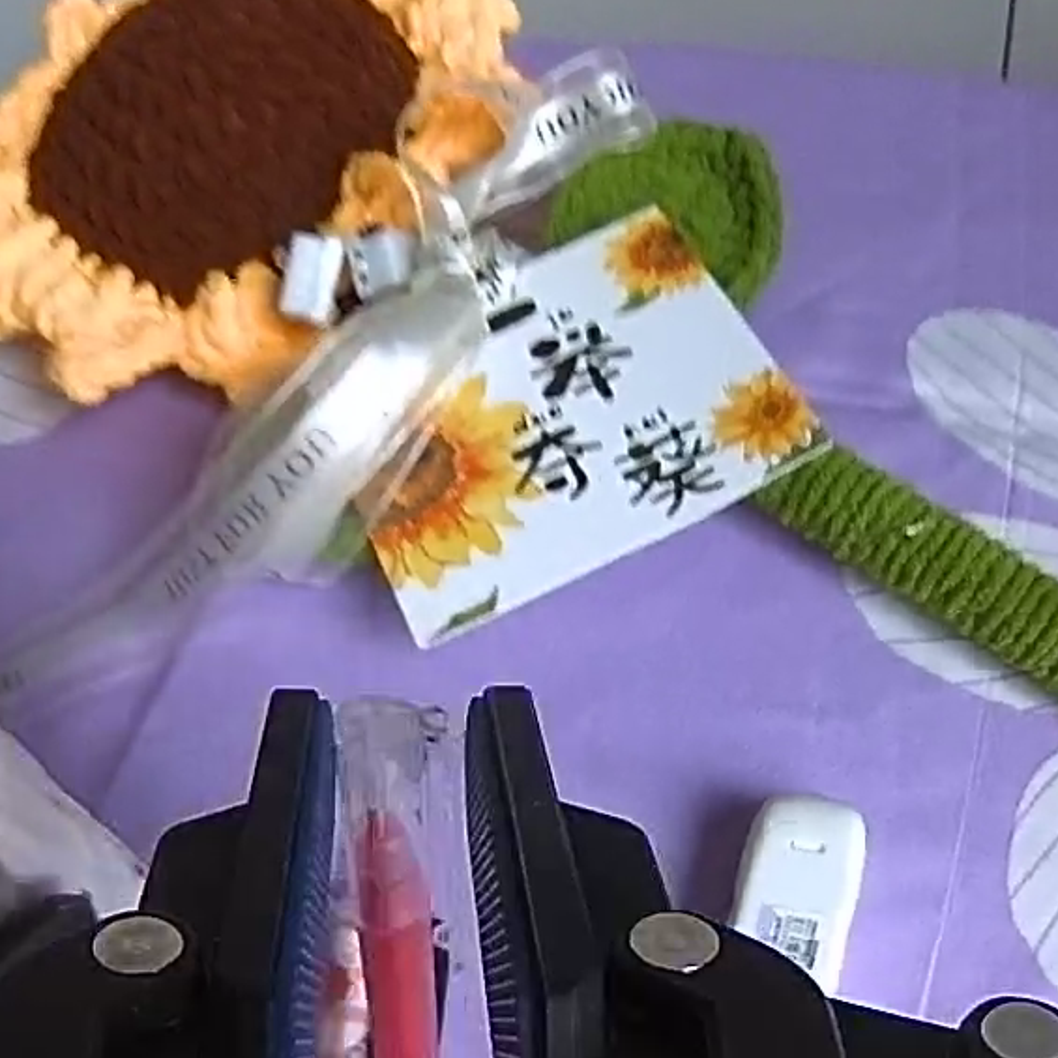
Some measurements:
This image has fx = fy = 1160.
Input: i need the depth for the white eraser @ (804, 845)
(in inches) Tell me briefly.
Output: The white eraser @ (804, 845) sits 8 in from the camera.
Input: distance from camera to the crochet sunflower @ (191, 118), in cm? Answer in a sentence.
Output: Seen from the camera, the crochet sunflower @ (191, 118) lies at a depth of 33 cm.
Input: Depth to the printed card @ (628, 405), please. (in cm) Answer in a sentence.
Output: In this image, the depth of the printed card @ (628, 405) is roughly 28 cm.
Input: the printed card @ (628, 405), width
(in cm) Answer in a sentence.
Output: The physical width of the printed card @ (628, 405) comes out to 10 cm.
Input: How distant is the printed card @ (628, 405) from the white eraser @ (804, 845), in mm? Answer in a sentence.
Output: The vector from the white eraser @ (804, 845) to the printed card @ (628, 405) has a length of 116 mm.
